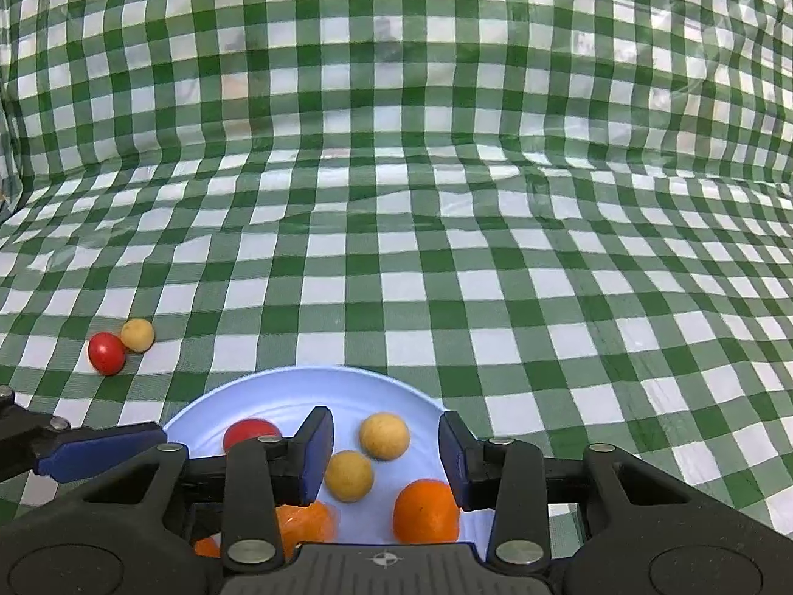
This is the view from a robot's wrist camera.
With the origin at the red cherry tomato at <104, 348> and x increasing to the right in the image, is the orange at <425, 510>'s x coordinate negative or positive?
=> positive
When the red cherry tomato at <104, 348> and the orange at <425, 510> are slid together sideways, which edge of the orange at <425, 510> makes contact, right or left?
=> left
